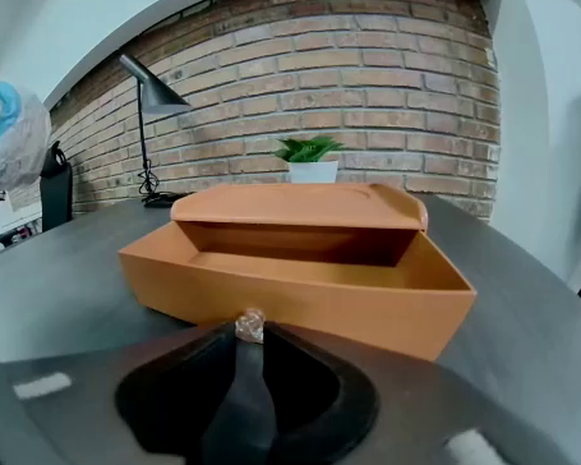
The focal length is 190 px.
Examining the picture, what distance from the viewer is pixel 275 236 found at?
0.217m

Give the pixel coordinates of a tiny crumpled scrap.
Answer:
[249,323]

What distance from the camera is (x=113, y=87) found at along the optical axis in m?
0.494

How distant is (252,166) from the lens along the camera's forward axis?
59.6 centimetres

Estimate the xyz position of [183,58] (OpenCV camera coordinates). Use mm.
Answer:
(-339, -614, 455)

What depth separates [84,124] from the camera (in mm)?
568

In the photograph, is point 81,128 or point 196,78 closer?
point 196,78

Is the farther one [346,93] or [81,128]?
[81,128]

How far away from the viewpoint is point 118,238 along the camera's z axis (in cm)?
30.3

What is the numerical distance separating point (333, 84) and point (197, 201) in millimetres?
528

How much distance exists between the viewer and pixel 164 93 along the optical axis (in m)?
0.377

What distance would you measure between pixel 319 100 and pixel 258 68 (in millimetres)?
211

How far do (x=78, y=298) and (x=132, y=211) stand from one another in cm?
44.1

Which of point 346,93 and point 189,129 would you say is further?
point 189,129

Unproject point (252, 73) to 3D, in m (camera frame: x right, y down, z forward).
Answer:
(-0.095, -0.485, 0.476)

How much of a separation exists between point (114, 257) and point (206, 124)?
0.520 metres

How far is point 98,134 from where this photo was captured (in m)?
0.588

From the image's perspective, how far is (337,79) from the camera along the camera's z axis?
18.37 inches
